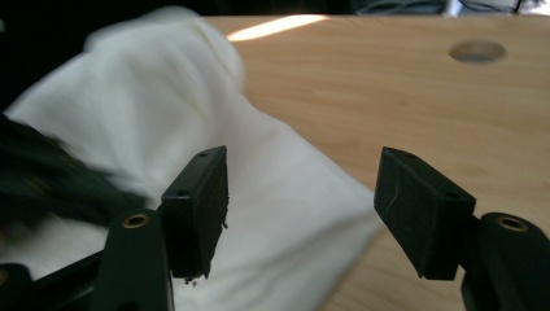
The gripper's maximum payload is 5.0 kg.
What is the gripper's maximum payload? 5.0 kg
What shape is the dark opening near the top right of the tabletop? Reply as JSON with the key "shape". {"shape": "round"}
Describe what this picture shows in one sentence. A crumpled piece of white fabric lies on a light wooden table, with the black fingers of a gripper in the foreground.
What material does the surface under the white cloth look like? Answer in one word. Wood
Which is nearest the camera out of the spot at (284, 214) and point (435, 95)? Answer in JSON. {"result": "spot at (284, 214)"}
